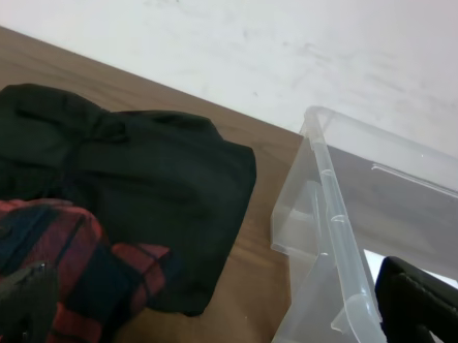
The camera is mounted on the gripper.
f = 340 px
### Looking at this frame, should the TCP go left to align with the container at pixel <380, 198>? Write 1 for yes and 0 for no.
0

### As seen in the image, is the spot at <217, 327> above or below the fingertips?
The spot at <217, 327> appears below the fingertips in the image.

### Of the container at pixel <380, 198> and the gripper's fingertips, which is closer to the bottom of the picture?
The gripper's fingertips are closer to the bottom edge than the container at pixel <380, 198>.

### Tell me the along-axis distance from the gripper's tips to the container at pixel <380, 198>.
Estimated 26.7 centimetres.

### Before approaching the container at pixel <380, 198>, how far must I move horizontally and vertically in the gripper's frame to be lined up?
It's 20.5 centimetres to the right and 14.8 centimetres down in the gripper's frame.

